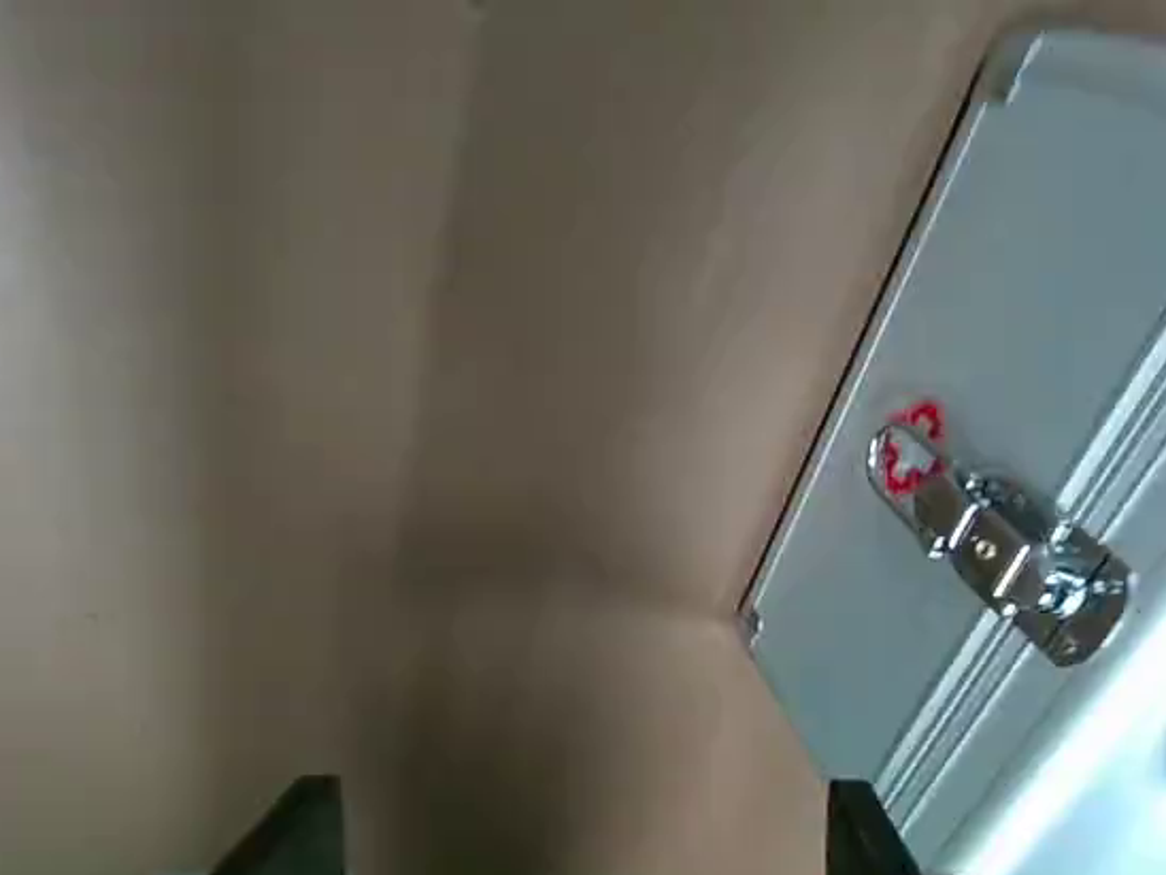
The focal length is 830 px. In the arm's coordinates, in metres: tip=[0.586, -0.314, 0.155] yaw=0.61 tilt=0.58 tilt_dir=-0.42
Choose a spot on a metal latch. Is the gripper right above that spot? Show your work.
Metal latch: at (1003, 541)
Spot straight below the gripper: (467, 421)
Gap right in the image ≈ 0.128 m
Gap up in the image ≈ -0.004 m
Image right, in the arm's axes = (cos(yaw), sin(yaw)) = (cos(0.61), sin(0.61)) = (0.820, 0.573)
Image up, in the arm's axes = (-sin(yaw), cos(yaw)) = (-0.573, 0.820)
Move = gap right * image right + gap up * image up = 0.128 * (0.820, 0.573) + (-0.004) * (-0.573, 0.820) = (0.107, 0.070) m
Target = tip + move = (0.586, -0.314) + (0.107, 0.070) = (0.693, -0.244) m
Length of the move = sqrt(0.107^2 + 0.070^2) = 0.128 m
Lined up (within 0.02 m)? 0.128 >= 0.02, so no
